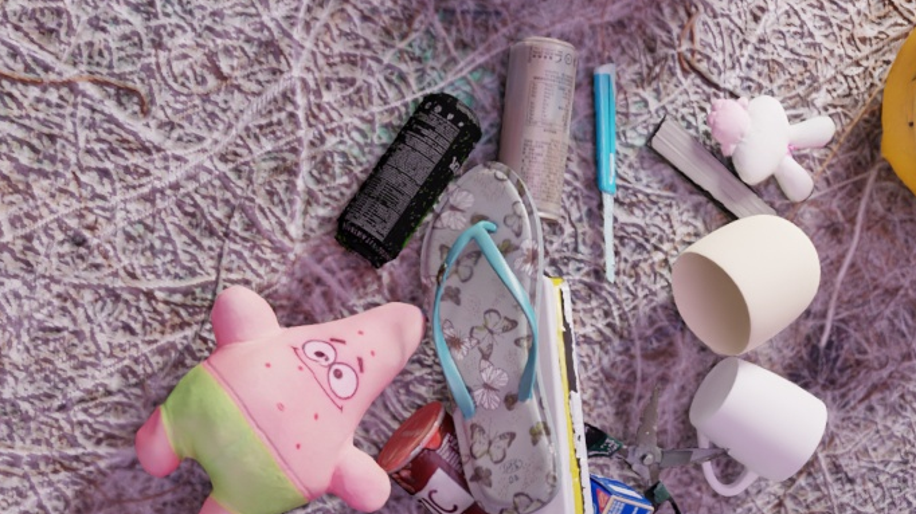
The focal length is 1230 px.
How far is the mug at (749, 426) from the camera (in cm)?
104.4
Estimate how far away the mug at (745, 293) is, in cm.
102.3
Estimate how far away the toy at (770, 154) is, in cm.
103.8
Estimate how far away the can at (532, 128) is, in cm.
95.8
